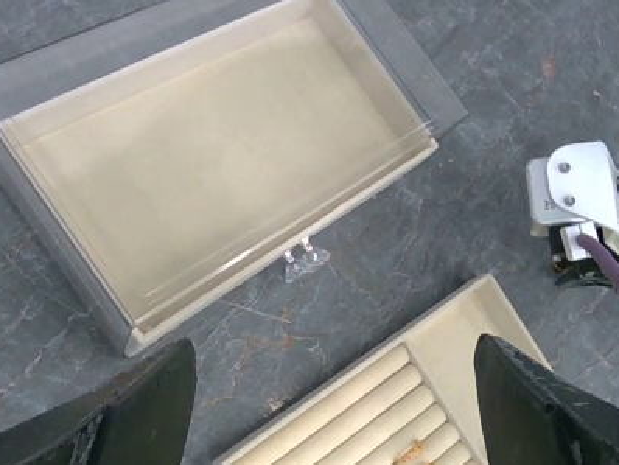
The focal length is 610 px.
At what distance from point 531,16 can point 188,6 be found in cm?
36.5

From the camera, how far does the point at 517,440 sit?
0.367 ft

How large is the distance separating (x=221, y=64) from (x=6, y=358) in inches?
8.49

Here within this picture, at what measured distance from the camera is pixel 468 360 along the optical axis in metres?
0.430

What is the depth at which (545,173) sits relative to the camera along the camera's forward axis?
0.342m

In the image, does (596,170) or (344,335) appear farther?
(344,335)

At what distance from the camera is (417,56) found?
1.223 ft

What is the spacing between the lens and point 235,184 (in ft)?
1.228

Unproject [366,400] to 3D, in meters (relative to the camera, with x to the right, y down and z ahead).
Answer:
(0.037, 0.108, 0.386)

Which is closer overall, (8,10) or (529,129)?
(8,10)

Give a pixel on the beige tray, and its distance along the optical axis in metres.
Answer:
(332, 445), 0.369 metres

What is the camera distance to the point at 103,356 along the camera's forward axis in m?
0.358

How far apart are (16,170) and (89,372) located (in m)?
0.122

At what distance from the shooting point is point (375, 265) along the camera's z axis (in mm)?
436

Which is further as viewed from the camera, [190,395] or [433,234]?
[433,234]

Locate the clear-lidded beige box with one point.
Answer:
(207, 150)

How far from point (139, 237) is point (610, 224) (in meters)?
0.258

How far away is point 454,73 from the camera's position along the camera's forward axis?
51.8 cm

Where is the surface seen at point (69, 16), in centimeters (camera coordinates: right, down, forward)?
(-15.9, -14.3, 42.2)
